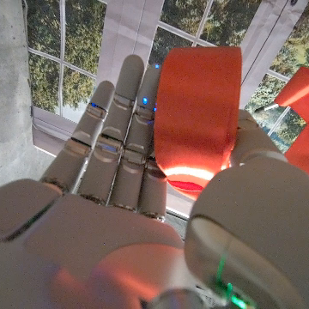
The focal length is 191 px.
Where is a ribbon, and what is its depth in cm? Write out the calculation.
Pixel: (197, 103)
Opposite edges: (155, 117), (237, 124)
Span in the image = sqrt((237 - 155)^2 + (124 - 117)^2) = 82 px
Physical span: about 4.1 cm
Distance = focal length * physical span / span in the image = 191 * 4.1 / 82 = 9.5 cm
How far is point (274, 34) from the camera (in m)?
0.497
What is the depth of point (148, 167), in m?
0.117
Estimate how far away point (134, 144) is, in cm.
11.5
